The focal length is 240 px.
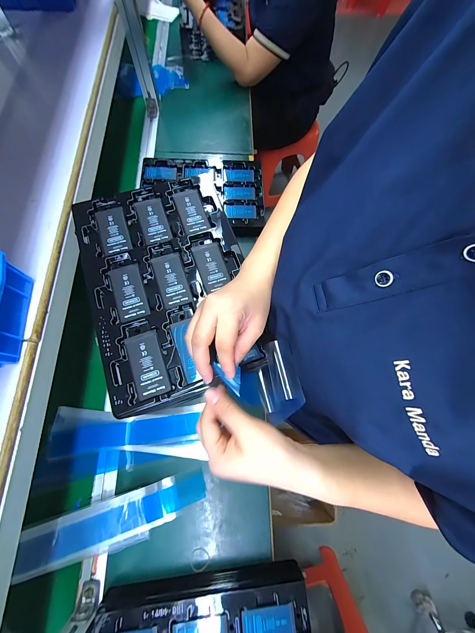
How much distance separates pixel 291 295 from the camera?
0.24 metres

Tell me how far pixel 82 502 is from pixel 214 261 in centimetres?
50.7

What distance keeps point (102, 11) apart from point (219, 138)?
367 mm

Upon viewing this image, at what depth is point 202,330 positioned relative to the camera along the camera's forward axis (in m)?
0.25

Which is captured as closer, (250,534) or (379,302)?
(379,302)

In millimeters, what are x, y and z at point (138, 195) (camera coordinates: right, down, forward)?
(-165, -203, 409)

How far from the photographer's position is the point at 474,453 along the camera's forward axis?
15.3 centimetres

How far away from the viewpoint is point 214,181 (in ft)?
2.16

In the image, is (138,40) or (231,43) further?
(231,43)

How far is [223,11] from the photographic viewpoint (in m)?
0.83

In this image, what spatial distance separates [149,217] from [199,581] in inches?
24.25

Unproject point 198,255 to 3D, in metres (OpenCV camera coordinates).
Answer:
(-0.060, -0.093, 0.376)

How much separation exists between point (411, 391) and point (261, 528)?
1.529 ft

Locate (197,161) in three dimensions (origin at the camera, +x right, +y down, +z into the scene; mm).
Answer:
(-113, -434, 686)

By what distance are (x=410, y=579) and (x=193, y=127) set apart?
1.95m

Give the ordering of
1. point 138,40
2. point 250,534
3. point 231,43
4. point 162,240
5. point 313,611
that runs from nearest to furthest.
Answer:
point 162,240 < point 250,534 < point 138,40 < point 231,43 < point 313,611

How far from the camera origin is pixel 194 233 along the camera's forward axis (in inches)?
15.24

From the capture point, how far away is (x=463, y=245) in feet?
0.47

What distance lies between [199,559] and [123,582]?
0.13 meters

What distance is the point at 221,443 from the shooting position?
242mm

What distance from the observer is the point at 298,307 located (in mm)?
232

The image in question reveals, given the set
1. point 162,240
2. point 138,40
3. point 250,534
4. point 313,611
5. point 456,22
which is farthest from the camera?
point 313,611

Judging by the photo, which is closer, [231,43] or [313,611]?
[231,43]
